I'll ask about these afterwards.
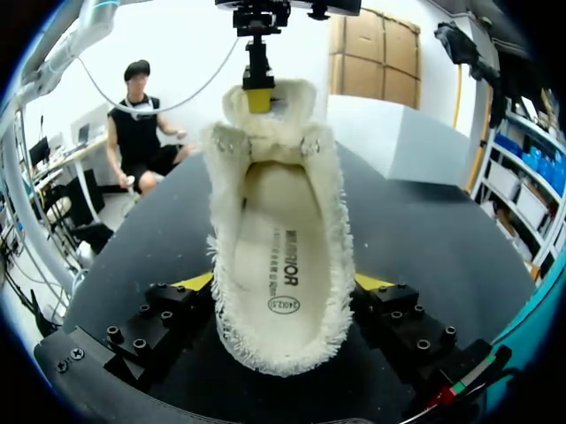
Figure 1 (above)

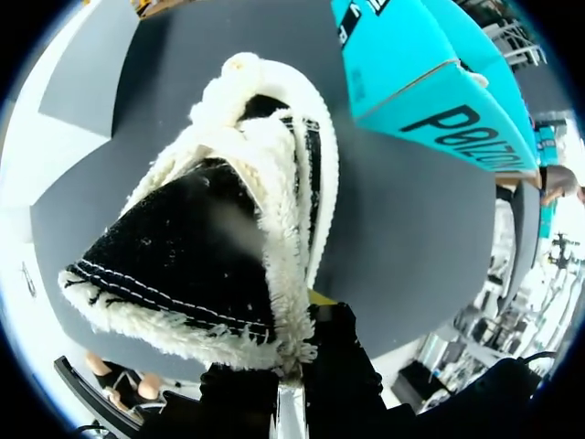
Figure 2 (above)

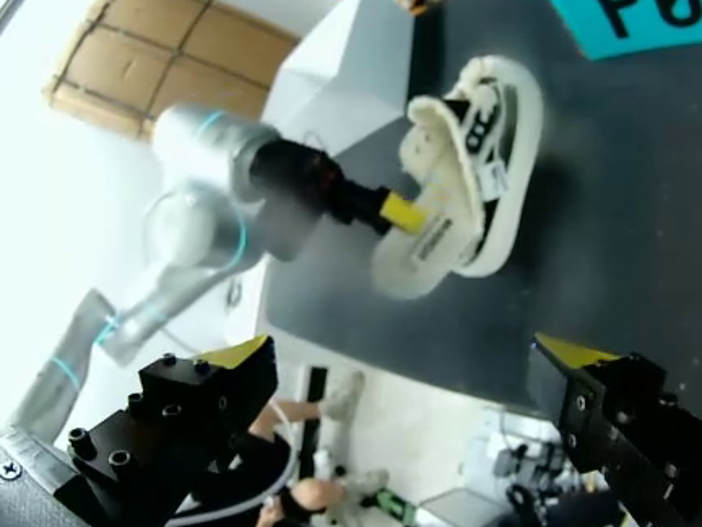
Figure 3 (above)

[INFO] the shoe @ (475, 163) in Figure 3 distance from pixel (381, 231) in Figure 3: 11.0 cm
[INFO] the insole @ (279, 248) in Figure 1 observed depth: 12.9 cm
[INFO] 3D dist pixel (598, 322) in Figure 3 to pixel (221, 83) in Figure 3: 164.6 cm
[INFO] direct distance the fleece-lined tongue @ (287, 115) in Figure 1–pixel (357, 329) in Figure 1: 19.0 cm
